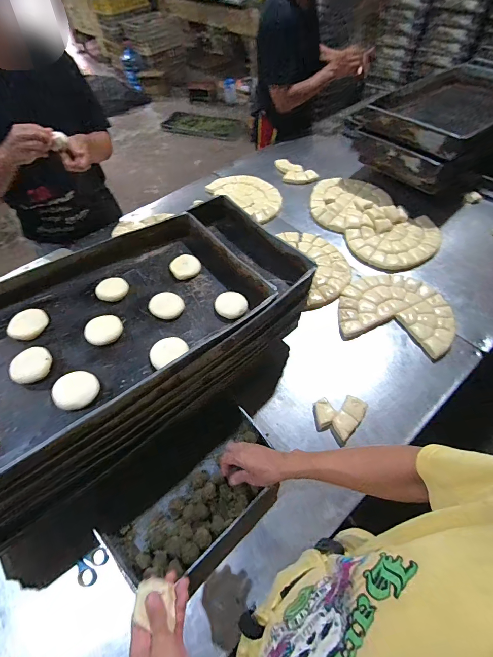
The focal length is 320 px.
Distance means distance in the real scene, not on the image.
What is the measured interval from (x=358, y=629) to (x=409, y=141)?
1226 mm

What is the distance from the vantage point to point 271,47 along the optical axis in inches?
50.99

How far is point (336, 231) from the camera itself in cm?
108.6

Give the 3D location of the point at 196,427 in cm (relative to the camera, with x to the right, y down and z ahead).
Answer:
(-11.5, 22.9, 73.3)

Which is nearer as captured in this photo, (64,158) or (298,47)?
(64,158)

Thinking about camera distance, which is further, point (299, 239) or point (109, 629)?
point (299, 239)

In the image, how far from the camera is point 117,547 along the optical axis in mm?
617

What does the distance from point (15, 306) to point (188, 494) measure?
540 mm

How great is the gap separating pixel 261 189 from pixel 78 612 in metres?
1.277

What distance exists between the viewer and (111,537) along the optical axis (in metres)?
0.622

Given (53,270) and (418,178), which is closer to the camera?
(53,270)

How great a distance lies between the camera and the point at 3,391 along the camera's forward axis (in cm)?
54.4

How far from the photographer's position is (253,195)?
1194mm

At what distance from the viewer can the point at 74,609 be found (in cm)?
58.2

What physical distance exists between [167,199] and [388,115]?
0.846 meters

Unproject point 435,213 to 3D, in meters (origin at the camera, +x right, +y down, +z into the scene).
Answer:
(0.650, -0.396, 1.088)

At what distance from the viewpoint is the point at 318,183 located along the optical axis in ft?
4.003

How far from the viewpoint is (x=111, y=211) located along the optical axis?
4.016 ft

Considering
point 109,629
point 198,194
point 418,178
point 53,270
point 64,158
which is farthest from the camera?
point 198,194

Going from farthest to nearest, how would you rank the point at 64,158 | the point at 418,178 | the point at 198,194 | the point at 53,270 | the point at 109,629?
the point at 198,194, the point at 418,178, the point at 64,158, the point at 53,270, the point at 109,629

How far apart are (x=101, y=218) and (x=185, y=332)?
0.811m

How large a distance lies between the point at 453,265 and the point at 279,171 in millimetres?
745

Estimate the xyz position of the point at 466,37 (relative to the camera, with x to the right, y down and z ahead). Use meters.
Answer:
(1.327, -1.759, 1.915)
